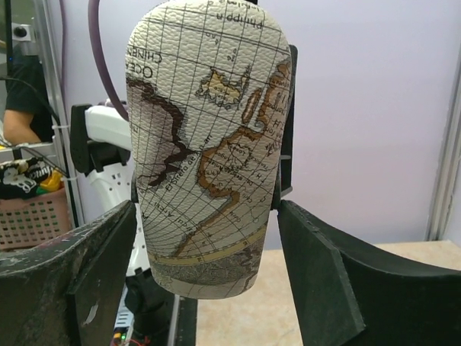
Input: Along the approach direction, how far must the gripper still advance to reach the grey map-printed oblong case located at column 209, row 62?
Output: Roughly 0.010 metres ahead of the tips.
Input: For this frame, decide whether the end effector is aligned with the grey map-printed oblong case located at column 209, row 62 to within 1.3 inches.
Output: No.
